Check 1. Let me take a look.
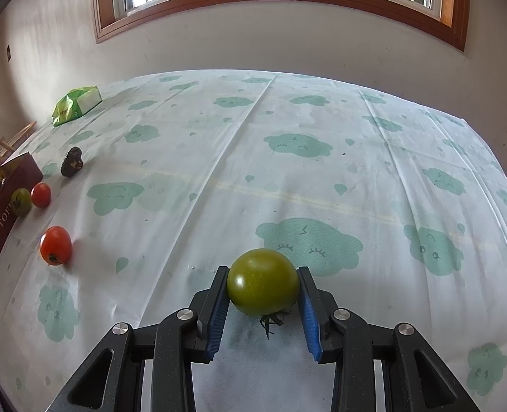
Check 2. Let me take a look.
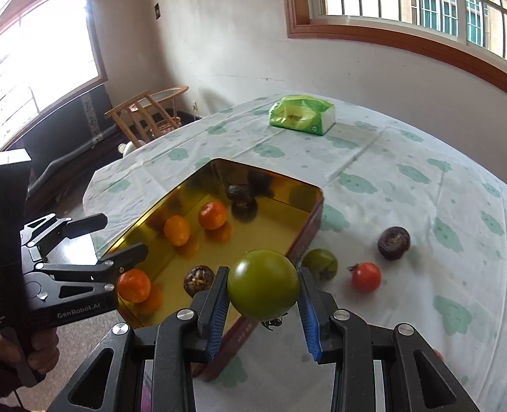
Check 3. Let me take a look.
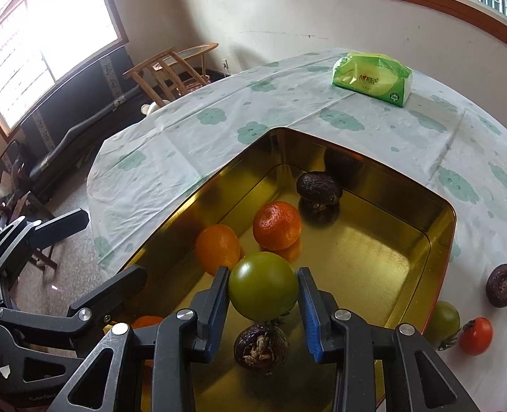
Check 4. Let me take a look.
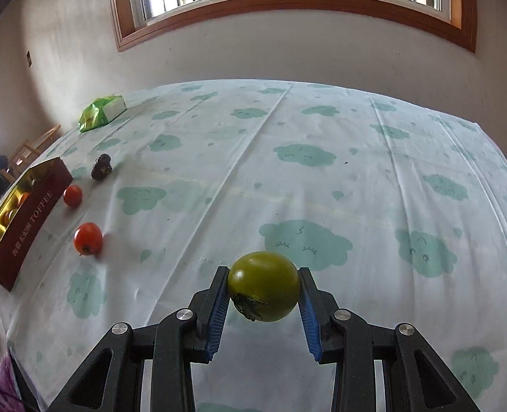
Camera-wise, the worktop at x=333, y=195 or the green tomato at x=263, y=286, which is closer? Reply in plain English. The green tomato is in front.
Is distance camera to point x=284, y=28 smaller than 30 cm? No.
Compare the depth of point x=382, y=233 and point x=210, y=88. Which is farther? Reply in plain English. The more distant is point x=210, y=88.
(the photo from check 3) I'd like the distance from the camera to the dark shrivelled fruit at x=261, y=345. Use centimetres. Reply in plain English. It's roughly 11.4 cm from the lens.
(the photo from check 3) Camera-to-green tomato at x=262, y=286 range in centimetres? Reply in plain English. The green tomato at x=262, y=286 sits about 9.7 cm away.
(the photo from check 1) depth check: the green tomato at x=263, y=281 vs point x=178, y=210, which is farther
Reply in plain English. Point x=178, y=210.
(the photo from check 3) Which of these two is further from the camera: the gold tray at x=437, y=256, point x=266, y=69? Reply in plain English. Point x=266, y=69 sits farther back.
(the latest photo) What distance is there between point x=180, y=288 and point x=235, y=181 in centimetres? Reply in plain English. Best guess: 12.0 cm.
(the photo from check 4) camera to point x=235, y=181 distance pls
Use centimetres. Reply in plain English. Estimated at 22.5 cm.
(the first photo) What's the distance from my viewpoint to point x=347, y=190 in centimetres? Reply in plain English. Roughly 17.7 cm.
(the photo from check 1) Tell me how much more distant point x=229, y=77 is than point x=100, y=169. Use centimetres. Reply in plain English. Point x=229, y=77 is farther by 21.2 cm.
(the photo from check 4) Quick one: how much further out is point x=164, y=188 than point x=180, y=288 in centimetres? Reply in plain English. Roughly 8.4 cm farther from the camera.
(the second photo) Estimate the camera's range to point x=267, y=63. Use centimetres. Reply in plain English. Maybe 104.1 cm.
